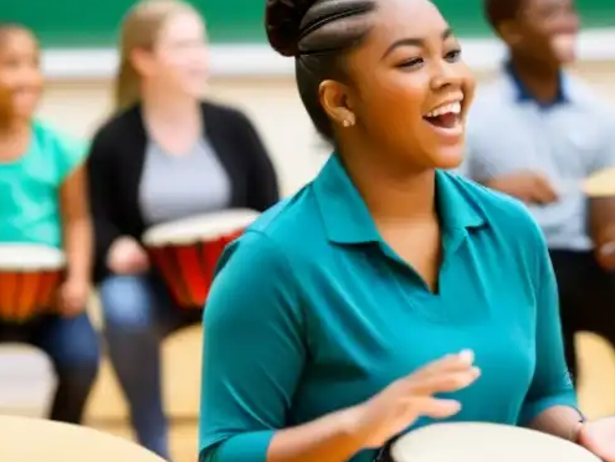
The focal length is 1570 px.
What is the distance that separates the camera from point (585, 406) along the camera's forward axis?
4679 millimetres

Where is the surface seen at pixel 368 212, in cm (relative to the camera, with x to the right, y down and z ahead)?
(7, -2, 185)

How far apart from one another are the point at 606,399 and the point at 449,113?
10.3 ft

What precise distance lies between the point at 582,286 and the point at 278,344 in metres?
1.93

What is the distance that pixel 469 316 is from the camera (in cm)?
183

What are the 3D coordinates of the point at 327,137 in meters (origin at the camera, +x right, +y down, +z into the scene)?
(0.02, -0.12, 1.94)

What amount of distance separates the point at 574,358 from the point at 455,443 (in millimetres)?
1943

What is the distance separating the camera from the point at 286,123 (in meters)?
5.26

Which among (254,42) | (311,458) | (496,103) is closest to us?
(311,458)

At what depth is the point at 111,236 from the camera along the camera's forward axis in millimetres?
3945

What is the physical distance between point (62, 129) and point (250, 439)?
11.6ft

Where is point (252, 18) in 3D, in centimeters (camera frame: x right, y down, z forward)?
(-18, -70, 521)

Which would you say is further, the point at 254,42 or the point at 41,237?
the point at 254,42

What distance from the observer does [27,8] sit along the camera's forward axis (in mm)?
5107

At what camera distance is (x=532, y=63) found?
3642 mm

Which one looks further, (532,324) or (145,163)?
(145,163)

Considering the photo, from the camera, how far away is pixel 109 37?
515 cm

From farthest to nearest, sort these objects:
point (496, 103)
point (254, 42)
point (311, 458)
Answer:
1. point (254, 42)
2. point (496, 103)
3. point (311, 458)

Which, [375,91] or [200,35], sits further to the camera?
[200,35]

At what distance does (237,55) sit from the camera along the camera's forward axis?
205 inches

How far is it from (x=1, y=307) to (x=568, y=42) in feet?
4.78

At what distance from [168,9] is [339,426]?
8.54 feet

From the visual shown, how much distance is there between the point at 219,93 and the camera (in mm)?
5202
